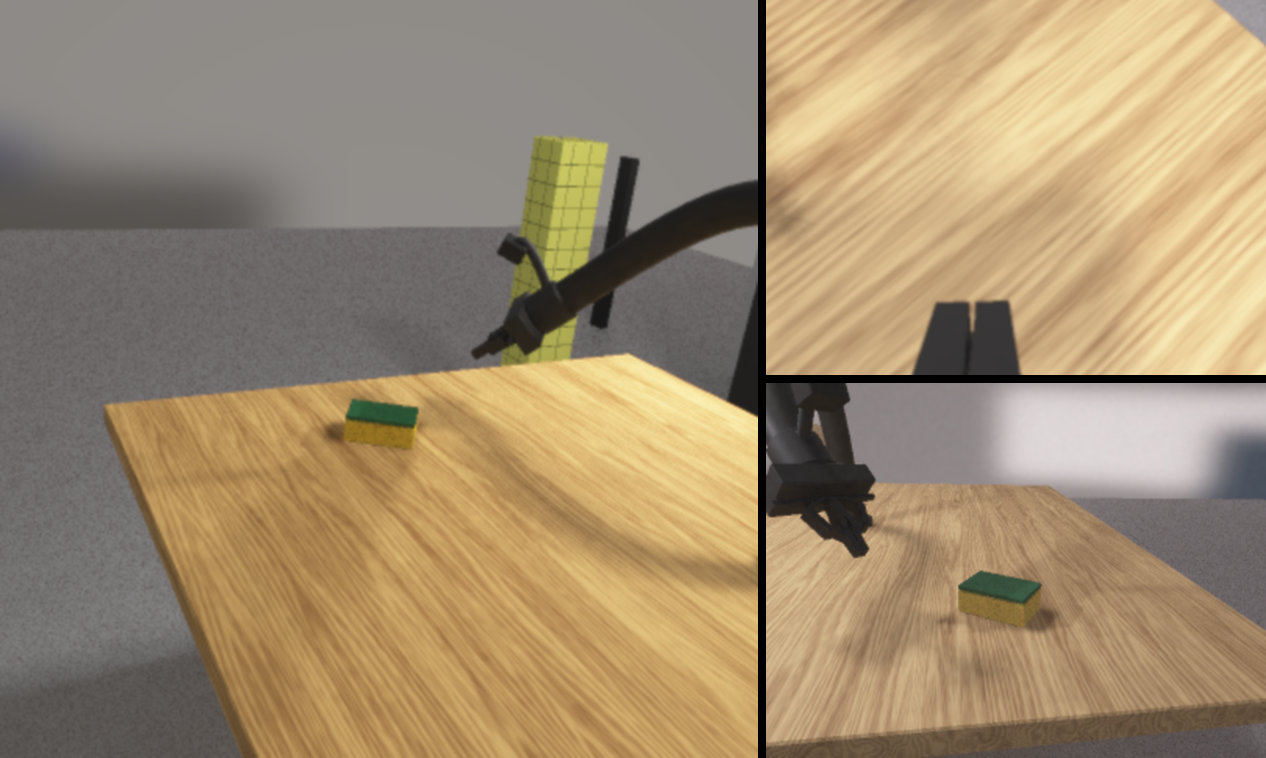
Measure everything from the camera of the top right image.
By my estimate, point <818, 257> is 23.9 centimetres from the camera.
Point <1261, 345> lies at roughly 23.6 centimetres from the camera.
The Euclidean distance from point <856, 52> to point <1074, 64> measures 7.7 centimetres.
As the crow flies, point <818, 257> to point <1208, 242> is 12.6 centimetres.
The distance between the lens and point <856, 52> is 26.8 centimetres.
